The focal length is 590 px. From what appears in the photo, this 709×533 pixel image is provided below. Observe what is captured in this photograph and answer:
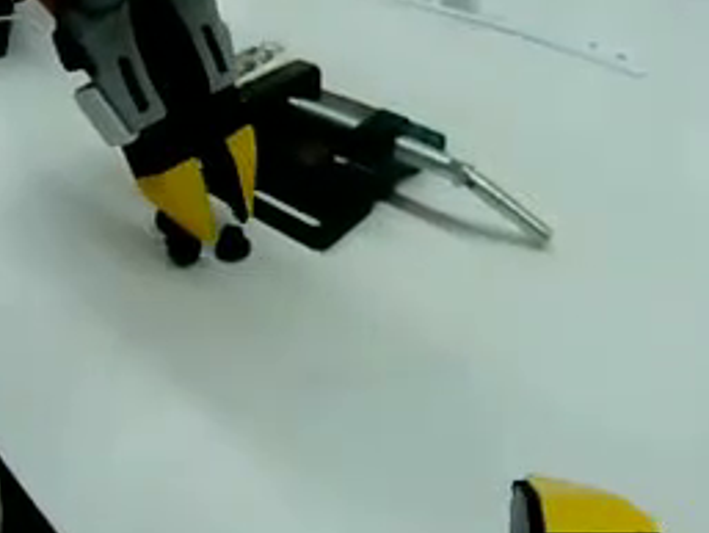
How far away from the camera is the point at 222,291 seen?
282 mm

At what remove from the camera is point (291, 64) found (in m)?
0.37

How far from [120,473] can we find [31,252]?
0.15 m

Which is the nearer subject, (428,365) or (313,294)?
(428,365)

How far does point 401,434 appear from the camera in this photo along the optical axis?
0.23m

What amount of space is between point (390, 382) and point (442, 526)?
0.07m

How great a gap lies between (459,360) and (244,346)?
9.6 centimetres

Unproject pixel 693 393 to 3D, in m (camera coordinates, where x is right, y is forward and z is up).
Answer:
(0.165, 0.244, -0.063)

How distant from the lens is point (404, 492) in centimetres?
21.1

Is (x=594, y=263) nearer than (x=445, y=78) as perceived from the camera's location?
Yes

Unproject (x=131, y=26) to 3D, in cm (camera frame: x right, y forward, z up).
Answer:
(-9.5, 22.6, 10.5)

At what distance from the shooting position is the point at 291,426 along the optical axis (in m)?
0.23

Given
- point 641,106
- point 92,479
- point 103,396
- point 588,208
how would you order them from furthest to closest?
point 641,106 → point 588,208 → point 103,396 → point 92,479

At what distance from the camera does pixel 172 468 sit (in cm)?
21.1

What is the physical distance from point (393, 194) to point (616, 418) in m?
0.18

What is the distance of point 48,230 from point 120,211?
0.148ft

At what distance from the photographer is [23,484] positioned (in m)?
0.20

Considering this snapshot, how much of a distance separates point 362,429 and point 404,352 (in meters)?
0.04

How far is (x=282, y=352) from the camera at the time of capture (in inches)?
10.10

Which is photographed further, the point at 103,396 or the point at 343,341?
the point at 343,341

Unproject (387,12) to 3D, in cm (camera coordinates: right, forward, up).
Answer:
(4.3, 58.6, 26.8)

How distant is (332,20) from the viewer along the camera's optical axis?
562 millimetres

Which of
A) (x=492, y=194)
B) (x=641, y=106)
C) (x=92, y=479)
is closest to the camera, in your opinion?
(x=92, y=479)
